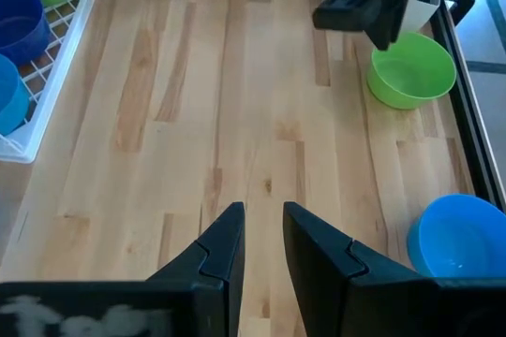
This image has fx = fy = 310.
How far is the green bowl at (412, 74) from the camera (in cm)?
44.1
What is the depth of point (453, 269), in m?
0.362
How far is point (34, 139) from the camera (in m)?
0.393
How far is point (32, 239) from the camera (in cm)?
35.5
